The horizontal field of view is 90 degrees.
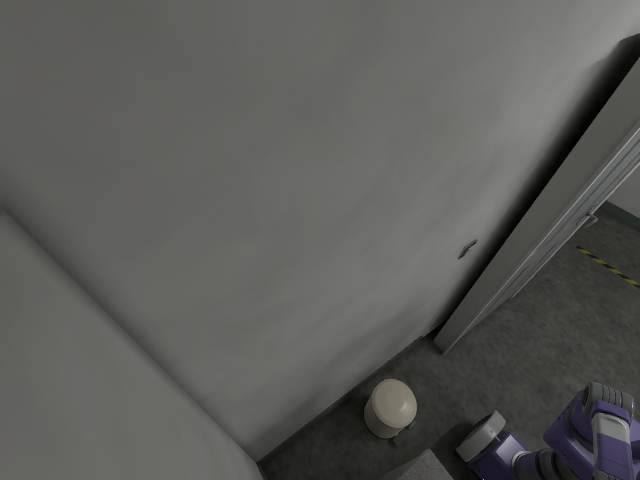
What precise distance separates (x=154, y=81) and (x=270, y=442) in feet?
5.892

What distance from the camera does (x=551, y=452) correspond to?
1.382 meters

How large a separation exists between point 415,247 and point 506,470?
139.4 centimetres

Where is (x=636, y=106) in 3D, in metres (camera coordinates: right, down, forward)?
(0.945, -0.399, 0.949)

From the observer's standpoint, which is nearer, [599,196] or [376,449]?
[599,196]

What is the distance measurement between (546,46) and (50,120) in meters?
0.886

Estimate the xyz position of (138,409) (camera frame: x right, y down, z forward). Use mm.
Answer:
(-218, 204, 382)

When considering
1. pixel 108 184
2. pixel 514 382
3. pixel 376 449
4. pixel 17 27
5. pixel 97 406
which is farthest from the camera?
pixel 514 382

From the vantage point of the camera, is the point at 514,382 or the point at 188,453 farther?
the point at 514,382

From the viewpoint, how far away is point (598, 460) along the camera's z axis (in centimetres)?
86.5

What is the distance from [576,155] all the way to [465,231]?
17.67 inches

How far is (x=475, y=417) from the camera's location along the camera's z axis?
6.727 ft

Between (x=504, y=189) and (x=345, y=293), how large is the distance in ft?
2.439

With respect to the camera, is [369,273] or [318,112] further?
[369,273]

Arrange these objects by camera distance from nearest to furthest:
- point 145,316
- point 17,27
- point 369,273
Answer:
point 17,27 < point 145,316 < point 369,273

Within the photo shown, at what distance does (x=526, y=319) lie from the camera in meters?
2.521

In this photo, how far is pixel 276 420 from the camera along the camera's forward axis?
4.641 feet

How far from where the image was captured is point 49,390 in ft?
0.741

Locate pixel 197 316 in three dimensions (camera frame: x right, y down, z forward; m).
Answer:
(-0.223, 0.139, 0.578)

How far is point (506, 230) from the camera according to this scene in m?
1.666

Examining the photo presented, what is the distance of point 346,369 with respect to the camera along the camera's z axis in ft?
5.170

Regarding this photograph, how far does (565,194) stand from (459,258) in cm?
45.4

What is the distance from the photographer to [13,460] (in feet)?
0.542
